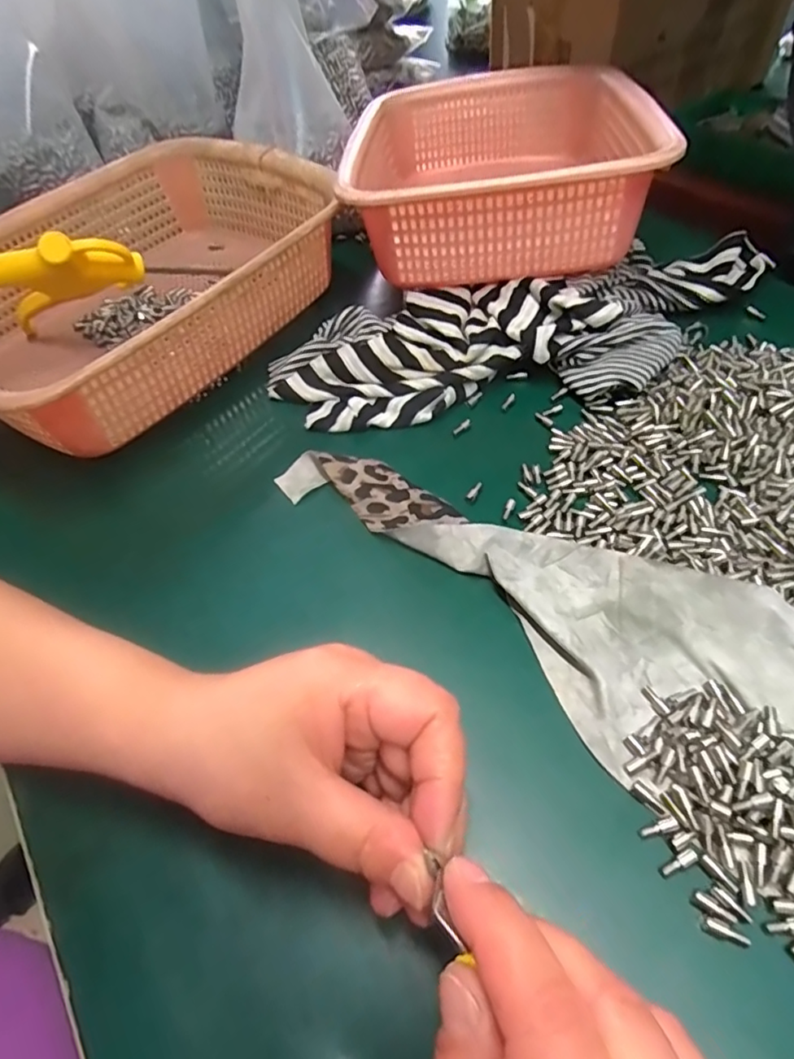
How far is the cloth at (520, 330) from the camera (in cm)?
37.2
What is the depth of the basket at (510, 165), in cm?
44.8
